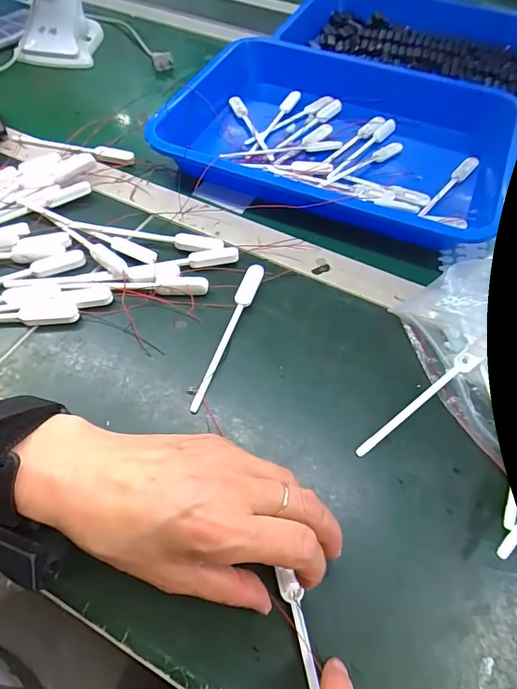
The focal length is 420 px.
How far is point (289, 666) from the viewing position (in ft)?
0.74

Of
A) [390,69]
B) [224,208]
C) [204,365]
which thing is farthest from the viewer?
[390,69]

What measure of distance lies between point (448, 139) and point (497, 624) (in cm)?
49.2

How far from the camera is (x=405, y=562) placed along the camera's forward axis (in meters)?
0.26

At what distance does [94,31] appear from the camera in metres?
0.62

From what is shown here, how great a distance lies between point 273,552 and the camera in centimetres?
19.0

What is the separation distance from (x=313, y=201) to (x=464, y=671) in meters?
0.36

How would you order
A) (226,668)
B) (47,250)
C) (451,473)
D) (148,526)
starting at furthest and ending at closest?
1. (47,250)
2. (451,473)
3. (226,668)
4. (148,526)

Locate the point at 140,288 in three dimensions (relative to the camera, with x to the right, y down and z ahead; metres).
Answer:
(-0.103, -0.049, 0.361)

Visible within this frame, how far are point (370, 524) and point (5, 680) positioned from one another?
0.27 meters

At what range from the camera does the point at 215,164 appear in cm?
40.4

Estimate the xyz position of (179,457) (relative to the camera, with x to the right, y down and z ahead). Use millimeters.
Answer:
(-41, 58, 213)

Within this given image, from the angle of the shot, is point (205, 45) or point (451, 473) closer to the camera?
point (451, 473)

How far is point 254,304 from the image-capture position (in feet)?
1.18

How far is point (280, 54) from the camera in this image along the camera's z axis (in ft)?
1.77

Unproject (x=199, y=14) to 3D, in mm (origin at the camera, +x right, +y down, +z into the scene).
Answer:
(-97, -543, 686)

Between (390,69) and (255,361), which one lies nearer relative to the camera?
(255,361)

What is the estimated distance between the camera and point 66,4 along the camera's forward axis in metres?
0.59

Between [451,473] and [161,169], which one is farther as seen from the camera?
[161,169]

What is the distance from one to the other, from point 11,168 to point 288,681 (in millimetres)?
499

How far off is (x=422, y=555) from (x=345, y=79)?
0.55m

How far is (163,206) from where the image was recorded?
427 mm

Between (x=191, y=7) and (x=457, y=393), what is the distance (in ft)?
2.50
